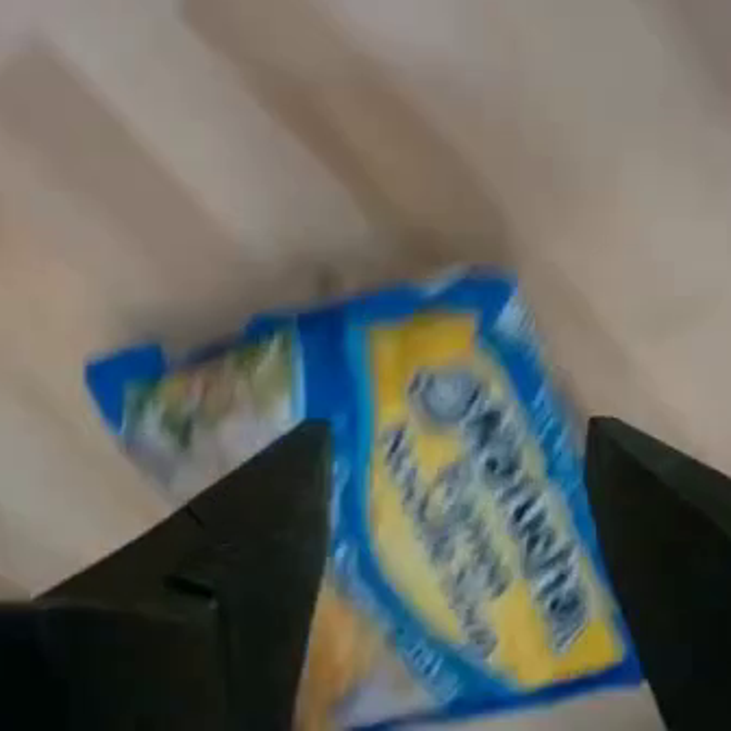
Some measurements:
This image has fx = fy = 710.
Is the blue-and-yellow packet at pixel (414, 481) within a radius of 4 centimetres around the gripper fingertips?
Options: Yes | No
No
